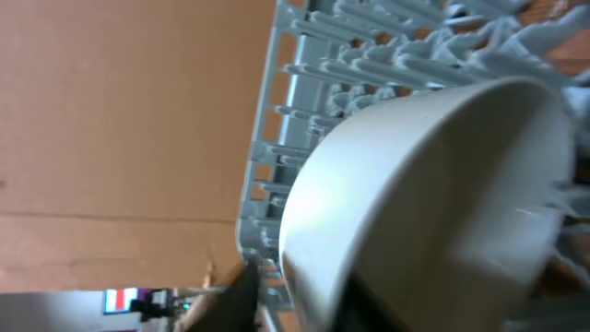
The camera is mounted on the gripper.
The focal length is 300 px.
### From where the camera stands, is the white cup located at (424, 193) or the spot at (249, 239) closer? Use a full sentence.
Looking at the white cup located at (424, 193) and the spot at (249, 239), the camera sits closer to the white cup located at (424, 193).

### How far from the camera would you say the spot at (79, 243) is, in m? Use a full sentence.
In camera coordinates, the spot at (79, 243) has a depth of 0.497 metres.

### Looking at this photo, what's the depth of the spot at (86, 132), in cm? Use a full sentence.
The estimated depth of the spot at (86, 132) from the camera is 45.4 centimetres.

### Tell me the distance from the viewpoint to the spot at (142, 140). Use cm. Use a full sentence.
The distance from the camera to the spot at (142, 140) is 48.7 centimetres.

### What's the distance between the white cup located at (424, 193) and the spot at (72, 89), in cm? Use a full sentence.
Measured in 3D, the distance from the white cup located at (424, 193) to the spot at (72, 89) is 50.0 centimetres.

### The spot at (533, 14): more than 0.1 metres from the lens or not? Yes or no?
yes

